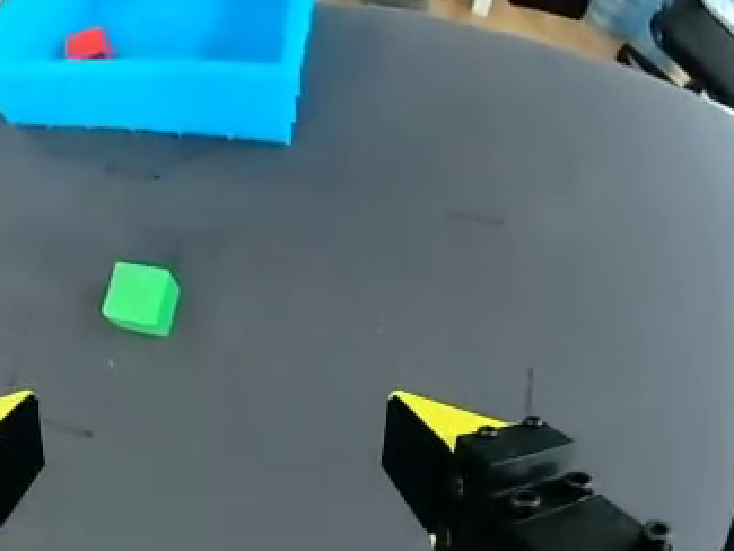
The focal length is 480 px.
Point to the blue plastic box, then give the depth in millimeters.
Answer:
(136, 98), 242 millimeters

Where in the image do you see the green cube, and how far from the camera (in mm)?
(141, 299), 215 mm

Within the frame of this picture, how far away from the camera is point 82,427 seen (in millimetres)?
214

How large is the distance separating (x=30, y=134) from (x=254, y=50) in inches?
6.94

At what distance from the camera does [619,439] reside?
0.833 feet

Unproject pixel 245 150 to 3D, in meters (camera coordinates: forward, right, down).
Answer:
(0.283, -0.074, -0.078)

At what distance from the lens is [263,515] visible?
0.709 ft

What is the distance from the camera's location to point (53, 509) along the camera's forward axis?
0.196 m

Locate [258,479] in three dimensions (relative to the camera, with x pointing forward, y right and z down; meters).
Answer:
(0.222, -0.049, 0.104)

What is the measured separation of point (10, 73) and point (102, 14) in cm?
14.0

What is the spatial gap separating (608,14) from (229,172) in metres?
1.768

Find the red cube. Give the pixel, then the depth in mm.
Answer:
(84,44), 262 mm

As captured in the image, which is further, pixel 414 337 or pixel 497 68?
pixel 497 68

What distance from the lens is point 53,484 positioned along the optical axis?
0.200 meters

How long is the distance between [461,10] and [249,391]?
1.530 meters

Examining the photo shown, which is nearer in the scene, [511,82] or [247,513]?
[247,513]

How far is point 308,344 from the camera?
0.249 m

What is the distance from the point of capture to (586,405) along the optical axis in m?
0.258

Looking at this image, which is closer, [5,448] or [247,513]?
[5,448]

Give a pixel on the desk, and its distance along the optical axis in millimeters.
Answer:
[486, 251], 281 millimeters

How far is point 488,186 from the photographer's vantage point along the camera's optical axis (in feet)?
0.972
